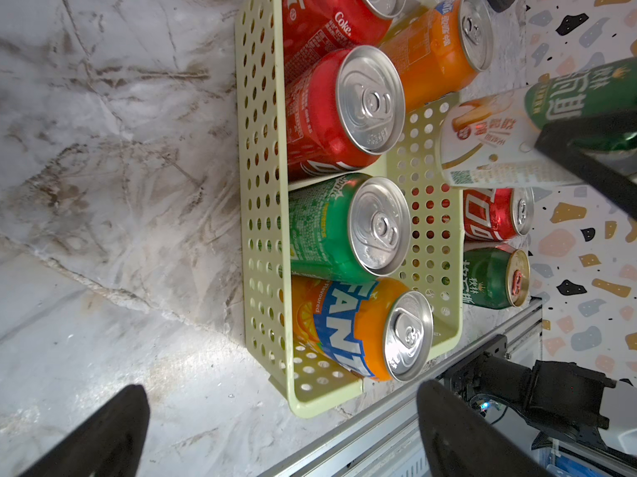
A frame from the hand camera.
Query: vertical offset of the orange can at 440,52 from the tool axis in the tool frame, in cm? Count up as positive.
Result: 10.9
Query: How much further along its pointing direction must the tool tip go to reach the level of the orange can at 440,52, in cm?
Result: 17.8
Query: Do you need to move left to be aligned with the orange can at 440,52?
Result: No.
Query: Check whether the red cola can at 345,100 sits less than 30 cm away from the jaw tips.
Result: Yes.
